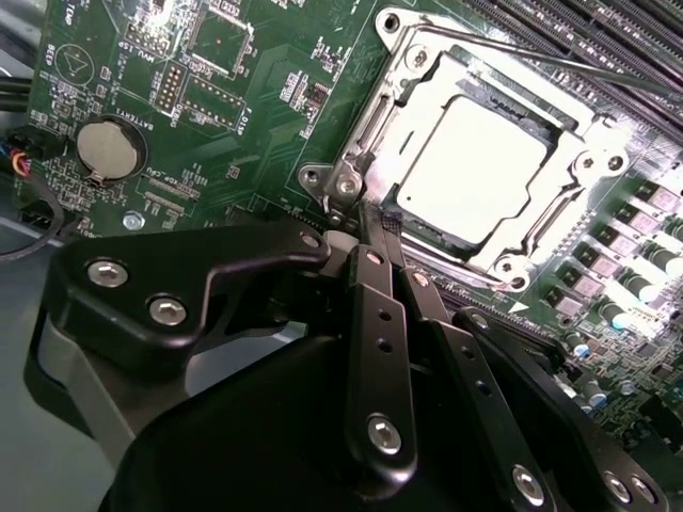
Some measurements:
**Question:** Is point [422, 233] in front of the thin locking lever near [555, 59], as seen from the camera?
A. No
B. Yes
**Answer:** A

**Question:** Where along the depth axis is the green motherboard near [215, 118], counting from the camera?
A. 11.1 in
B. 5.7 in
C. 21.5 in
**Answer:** B

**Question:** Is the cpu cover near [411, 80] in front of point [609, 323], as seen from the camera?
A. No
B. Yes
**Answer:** B

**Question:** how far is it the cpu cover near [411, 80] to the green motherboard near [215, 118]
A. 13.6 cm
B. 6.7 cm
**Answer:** B

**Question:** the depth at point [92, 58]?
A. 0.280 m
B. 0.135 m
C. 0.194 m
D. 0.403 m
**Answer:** B

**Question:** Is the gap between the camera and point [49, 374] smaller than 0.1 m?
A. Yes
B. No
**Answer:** A

